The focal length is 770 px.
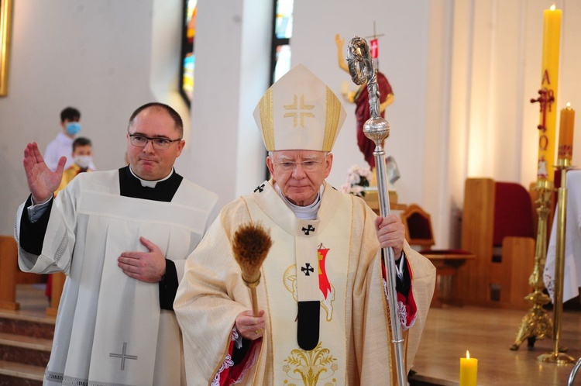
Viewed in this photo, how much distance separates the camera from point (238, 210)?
3.19 meters

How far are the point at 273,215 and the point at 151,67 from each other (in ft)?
30.1

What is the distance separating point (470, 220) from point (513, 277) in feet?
3.38

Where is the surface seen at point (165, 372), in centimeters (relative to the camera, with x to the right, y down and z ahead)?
(-58, 83, 358)

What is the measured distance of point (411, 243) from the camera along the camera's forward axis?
8.77 meters

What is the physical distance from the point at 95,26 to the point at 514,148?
6854 mm

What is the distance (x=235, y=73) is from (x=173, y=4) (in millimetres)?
1868

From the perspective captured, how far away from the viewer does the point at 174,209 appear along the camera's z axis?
147 inches

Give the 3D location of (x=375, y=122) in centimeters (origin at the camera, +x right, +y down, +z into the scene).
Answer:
(29, -24, 264)

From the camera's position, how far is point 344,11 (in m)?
9.95

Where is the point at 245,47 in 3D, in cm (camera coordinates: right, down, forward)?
(-65, -211, 1121)

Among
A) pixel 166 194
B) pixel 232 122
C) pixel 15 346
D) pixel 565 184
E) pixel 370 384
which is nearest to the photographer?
pixel 370 384

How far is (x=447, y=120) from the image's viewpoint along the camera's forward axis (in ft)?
31.3

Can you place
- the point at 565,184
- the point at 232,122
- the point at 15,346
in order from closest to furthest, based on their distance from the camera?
the point at 565,184 < the point at 15,346 < the point at 232,122

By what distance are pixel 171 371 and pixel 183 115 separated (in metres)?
8.69

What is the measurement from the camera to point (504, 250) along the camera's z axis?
8750mm

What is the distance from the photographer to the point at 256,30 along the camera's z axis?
11.4 m

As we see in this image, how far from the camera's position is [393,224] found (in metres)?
2.72

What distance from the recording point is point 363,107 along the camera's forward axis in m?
8.04

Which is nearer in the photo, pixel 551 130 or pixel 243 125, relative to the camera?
pixel 551 130

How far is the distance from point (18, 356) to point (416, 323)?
4.17 m

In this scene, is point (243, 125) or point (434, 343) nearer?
point (434, 343)

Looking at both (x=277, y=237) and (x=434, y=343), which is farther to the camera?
(x=434, y=343)
